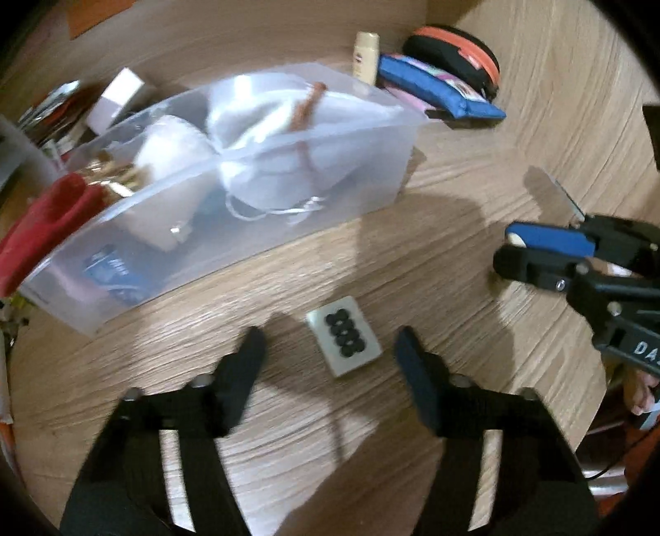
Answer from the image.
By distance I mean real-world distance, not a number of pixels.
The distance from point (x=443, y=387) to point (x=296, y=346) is 0.079 meters.
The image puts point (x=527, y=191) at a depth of 0.214 meters.
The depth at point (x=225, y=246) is 0.135 meters.
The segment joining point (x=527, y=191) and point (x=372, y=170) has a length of 0.215 meters.
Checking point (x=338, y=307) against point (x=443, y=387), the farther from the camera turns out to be point (x=338, y=307).
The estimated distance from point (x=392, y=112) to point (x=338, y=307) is 0.117 meters.
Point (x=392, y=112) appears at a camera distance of 0.126 meters.
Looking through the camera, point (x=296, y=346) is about 0.127 meters away.
